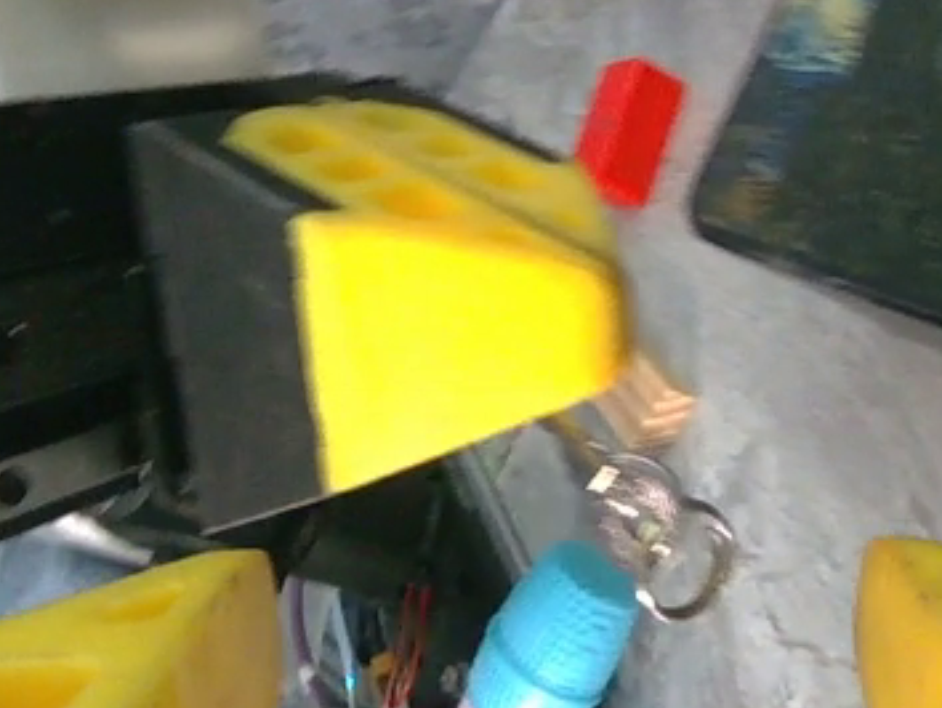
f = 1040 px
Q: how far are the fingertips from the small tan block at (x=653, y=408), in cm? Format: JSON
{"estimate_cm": 29.1}
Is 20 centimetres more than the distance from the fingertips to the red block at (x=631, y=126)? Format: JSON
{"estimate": false}
